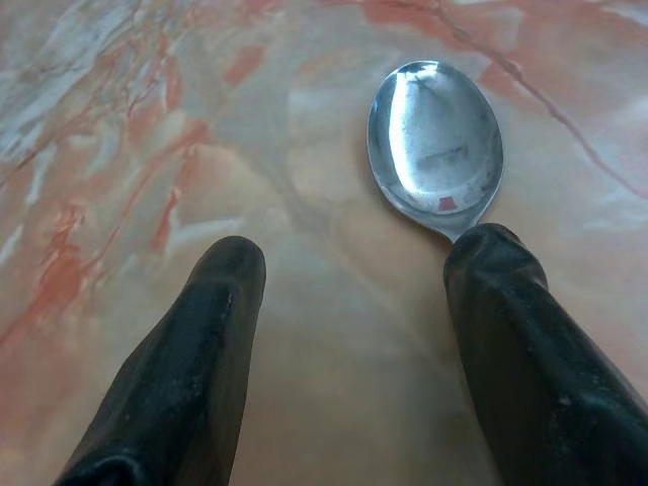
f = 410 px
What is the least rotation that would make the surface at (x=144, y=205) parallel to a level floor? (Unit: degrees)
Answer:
0
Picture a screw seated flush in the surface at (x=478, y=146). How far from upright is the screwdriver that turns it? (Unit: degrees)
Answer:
21
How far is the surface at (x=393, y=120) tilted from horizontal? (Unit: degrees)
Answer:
20
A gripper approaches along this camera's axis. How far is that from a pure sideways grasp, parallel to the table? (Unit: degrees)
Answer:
56
